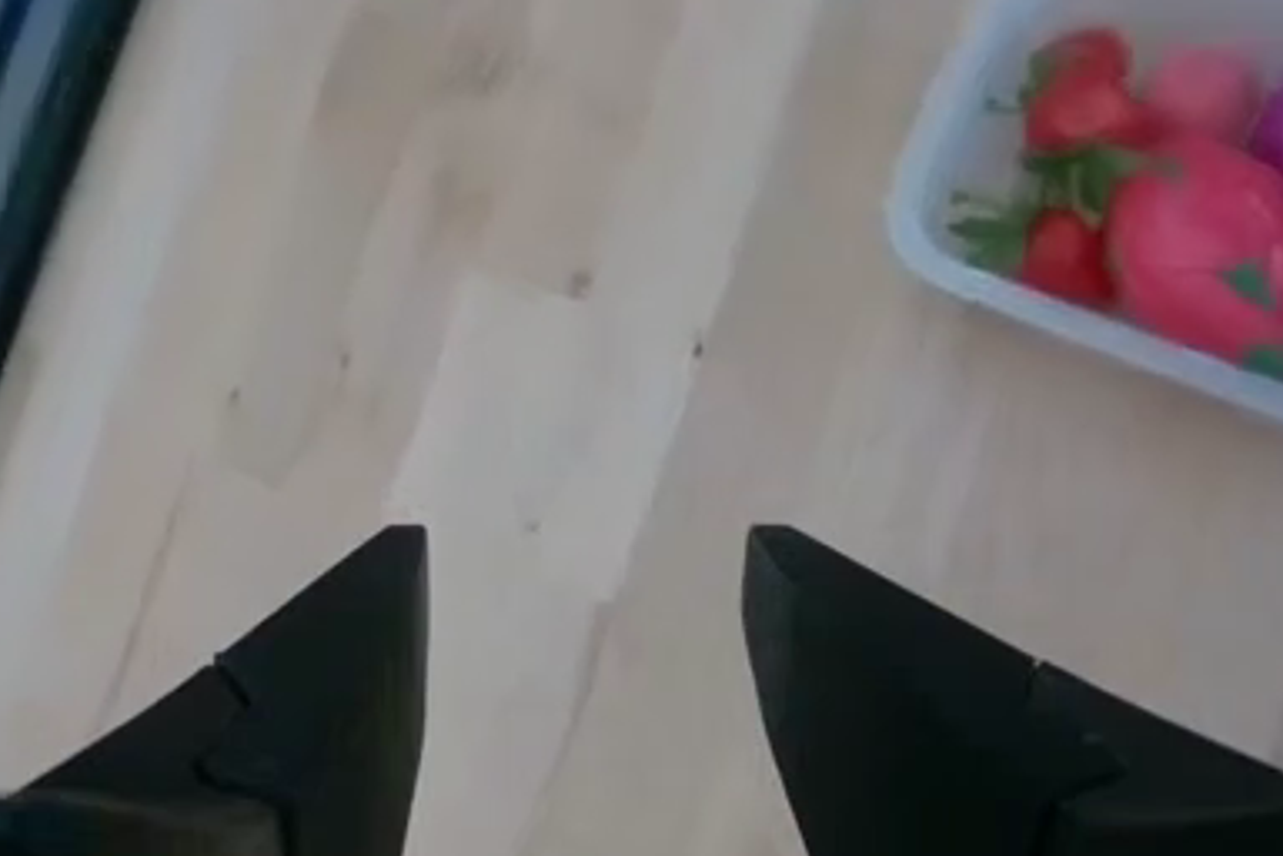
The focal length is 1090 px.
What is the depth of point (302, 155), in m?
0.45
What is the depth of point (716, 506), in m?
0.36
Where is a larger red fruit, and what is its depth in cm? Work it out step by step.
Location: (1211, 232)
Endpoints: (1184, 343), (1246, 156)
Size in the image = sqrt((1246 - 1184)^2 + (343 - 156)^2) = 197 px
Actual size: about 5.1 cm
Depth = focal length * actual size / size in the image = 1090 * 5.1 / 197 = 28.2 cm
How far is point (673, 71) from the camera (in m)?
0.39
